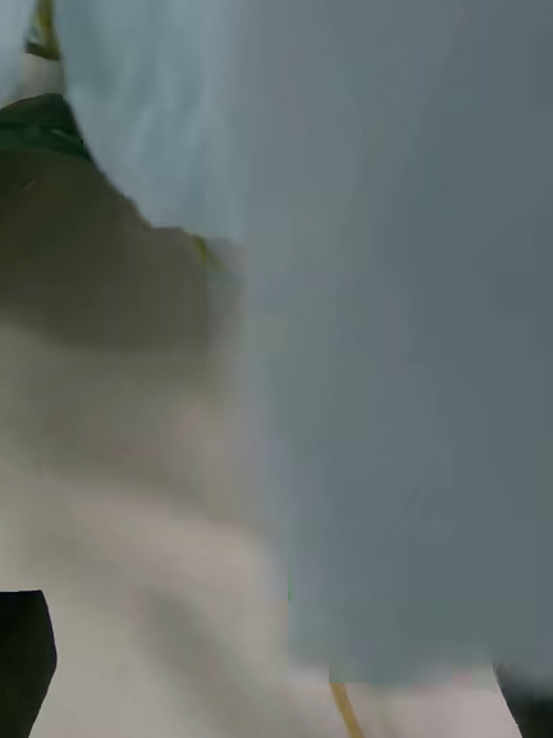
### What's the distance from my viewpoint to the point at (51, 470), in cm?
13.4

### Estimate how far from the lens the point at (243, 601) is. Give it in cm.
12.4

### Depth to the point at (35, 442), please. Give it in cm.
13.4

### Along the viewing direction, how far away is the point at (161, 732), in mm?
135

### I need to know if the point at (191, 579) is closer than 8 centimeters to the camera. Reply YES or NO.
NO.

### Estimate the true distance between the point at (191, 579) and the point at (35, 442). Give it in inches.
2.2

